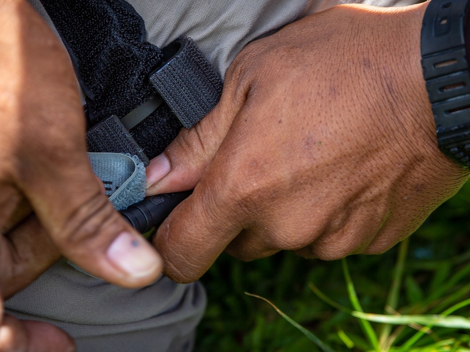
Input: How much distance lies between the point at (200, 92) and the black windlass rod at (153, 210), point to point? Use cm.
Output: It's about 6.2 centimeters.
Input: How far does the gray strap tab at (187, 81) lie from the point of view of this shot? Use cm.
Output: I'd estimate 31.0 centimeters.
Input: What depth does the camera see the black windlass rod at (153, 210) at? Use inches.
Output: That's 12.4 inches.
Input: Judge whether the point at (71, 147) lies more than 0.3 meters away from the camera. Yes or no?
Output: no
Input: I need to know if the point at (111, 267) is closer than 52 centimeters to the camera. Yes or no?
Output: yes
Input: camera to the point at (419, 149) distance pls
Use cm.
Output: Looks like 29.9 centimeters.
